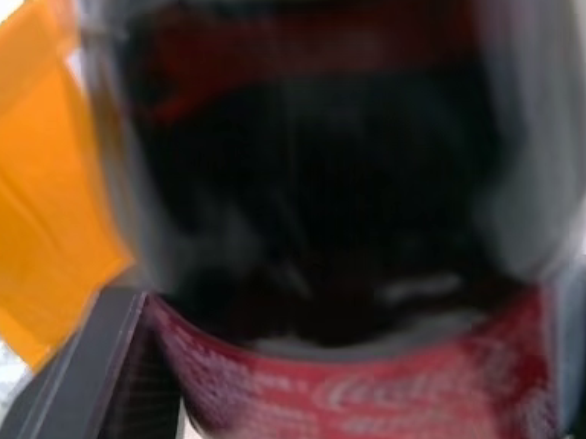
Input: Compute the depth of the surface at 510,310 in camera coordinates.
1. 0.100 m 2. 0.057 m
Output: 2. 0.057 m
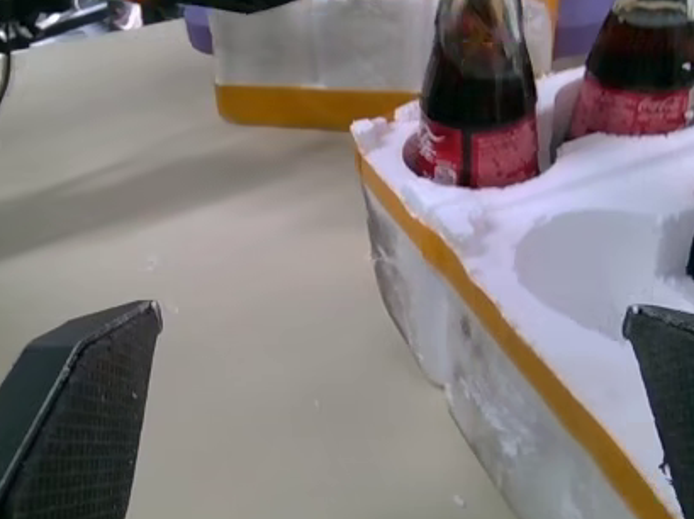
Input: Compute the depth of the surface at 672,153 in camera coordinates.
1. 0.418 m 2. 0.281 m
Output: 2. 0.281 m
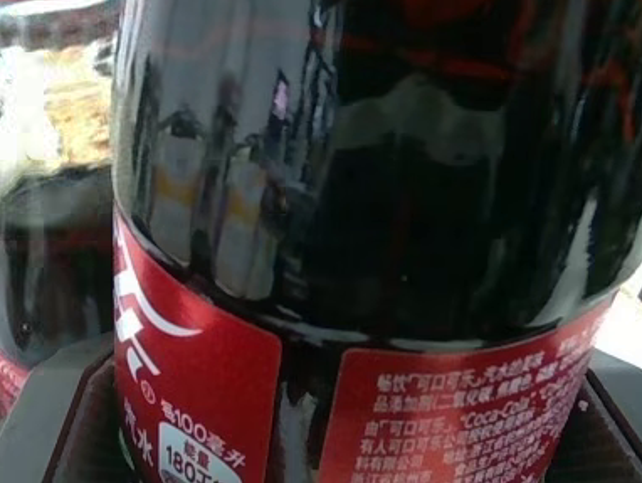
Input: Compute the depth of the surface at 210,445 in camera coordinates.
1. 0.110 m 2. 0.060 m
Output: 2. 0.060 m
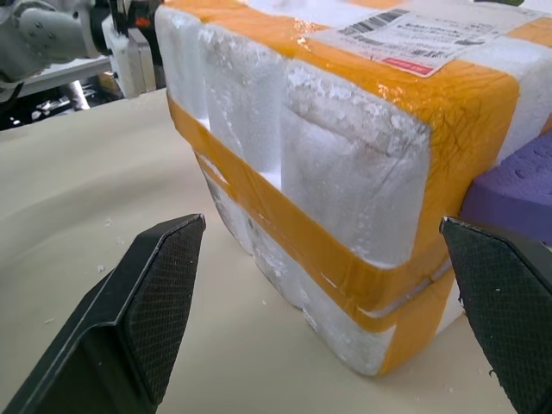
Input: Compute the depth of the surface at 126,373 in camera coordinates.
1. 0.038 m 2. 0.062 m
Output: 2. 0.062 m
